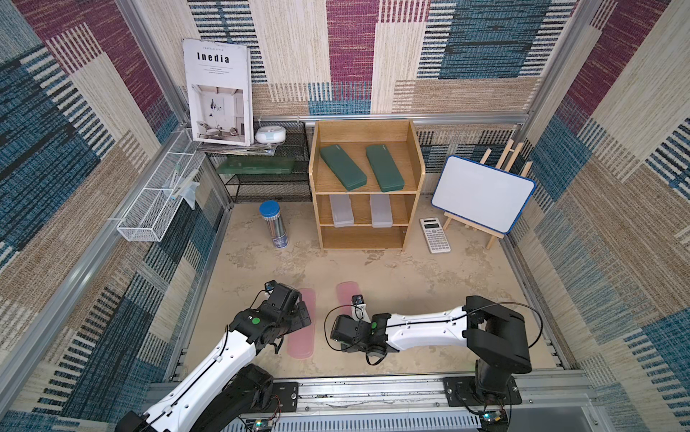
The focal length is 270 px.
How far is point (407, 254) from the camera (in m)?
1.05
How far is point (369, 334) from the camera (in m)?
0.61
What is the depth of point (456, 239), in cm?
108.7
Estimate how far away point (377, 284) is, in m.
0.97
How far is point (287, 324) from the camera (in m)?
0.68
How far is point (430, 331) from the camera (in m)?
0.51
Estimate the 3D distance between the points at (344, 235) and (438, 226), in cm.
38.8
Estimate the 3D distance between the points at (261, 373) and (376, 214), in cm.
56.7
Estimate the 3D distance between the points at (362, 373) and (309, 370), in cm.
15.3
